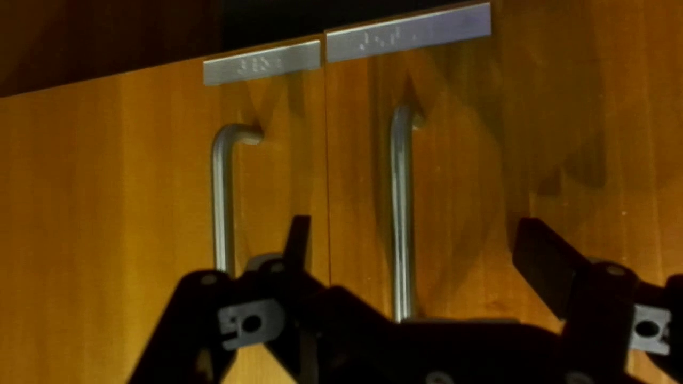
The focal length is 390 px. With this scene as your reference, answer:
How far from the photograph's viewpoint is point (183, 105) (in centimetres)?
23.7

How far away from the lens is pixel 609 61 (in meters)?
0.151

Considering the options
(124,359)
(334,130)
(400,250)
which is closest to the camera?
(400,250)

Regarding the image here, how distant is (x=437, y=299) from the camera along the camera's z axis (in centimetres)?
17.6

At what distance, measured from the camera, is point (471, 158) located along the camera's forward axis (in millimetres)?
170

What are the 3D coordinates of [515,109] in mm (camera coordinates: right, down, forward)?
(73, -35, 164)

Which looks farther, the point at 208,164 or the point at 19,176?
the point at 19,176

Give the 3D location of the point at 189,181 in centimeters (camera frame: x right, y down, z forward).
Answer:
(-9.2, -0.7, 23.5)

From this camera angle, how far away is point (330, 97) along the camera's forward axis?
0.646ft

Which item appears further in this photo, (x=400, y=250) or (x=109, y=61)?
(x=109, y=61)

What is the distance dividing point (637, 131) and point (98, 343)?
32.5 centimetres

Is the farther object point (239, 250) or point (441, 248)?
point (239, 250)

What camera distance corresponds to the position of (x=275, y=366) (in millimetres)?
210

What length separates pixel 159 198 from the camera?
0.800ft

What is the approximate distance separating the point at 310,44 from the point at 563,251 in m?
0.150

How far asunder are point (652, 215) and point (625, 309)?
0.076 metres

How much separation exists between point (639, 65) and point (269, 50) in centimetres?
16.7

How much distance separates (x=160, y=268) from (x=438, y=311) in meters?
0.170

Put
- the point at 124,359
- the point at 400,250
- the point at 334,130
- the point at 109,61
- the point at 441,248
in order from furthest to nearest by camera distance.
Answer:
the point at 109,61, the point at 124,359, the point at 334,130, the point at 441,248, the point at 400,250

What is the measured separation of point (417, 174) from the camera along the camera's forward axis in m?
0.180

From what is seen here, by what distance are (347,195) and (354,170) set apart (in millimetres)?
13

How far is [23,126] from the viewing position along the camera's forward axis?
0.298 m

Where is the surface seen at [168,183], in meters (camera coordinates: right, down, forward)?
(-0.107, -0.005, 0.241)
